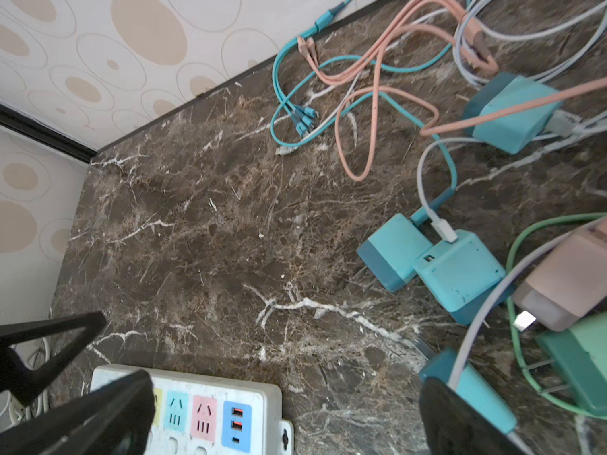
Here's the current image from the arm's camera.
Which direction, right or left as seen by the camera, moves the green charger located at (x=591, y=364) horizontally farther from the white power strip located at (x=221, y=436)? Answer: right
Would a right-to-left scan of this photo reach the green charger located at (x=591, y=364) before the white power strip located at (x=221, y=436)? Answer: yes
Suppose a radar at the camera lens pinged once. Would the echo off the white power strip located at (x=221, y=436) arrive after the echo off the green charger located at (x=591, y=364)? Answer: yes
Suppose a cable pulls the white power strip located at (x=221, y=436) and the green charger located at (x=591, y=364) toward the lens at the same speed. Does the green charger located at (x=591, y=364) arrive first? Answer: yes
